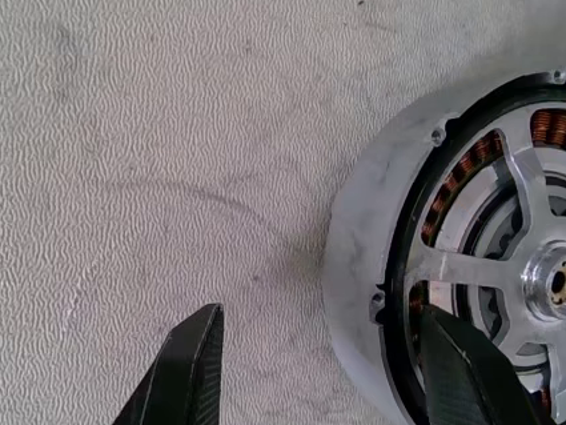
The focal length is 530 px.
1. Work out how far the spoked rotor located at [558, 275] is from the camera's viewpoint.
11.8 centimeters.
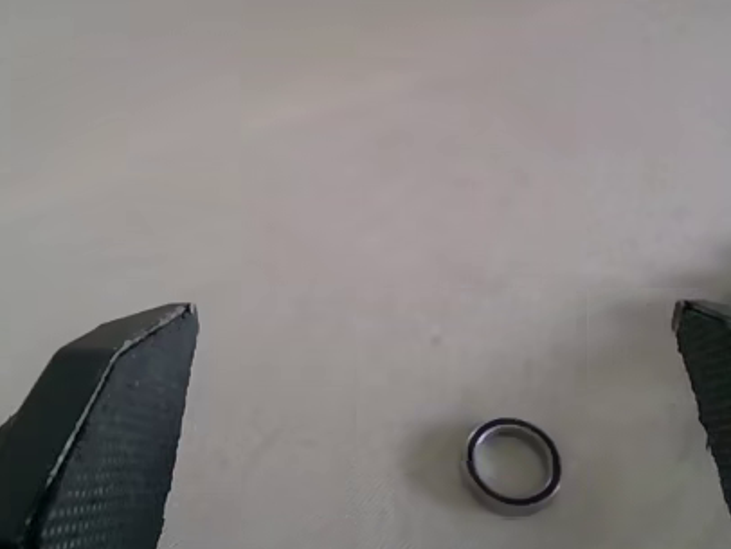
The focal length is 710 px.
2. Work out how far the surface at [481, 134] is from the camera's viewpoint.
21.6 centimeters.
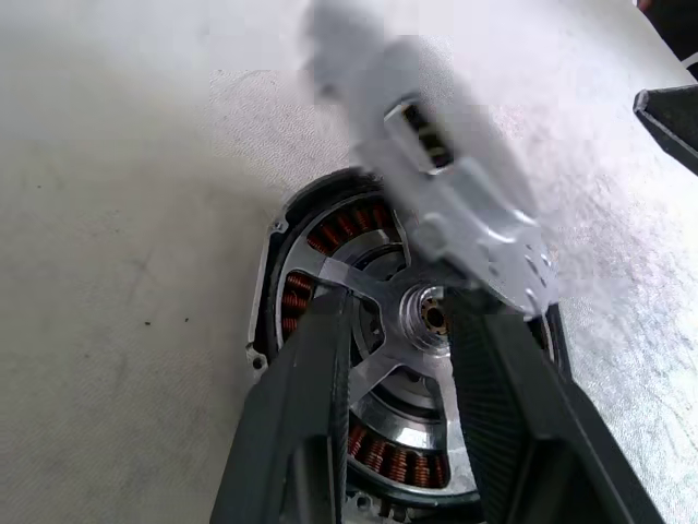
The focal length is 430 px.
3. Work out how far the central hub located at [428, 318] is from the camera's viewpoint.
11.5 centimeters.
